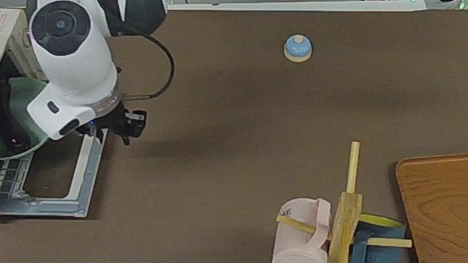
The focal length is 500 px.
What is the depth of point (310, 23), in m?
1.22
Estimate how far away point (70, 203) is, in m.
0.90
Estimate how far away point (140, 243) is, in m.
0.90
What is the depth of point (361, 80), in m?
1.12
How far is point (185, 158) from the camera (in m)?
1.00
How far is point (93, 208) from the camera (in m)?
0.92
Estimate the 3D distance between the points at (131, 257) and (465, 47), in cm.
86.1
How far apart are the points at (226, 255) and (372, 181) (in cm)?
31.2
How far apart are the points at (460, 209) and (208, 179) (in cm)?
48.3
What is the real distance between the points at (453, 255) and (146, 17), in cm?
65.3
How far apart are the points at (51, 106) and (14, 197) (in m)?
0.30
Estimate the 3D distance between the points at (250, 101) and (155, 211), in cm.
30.8
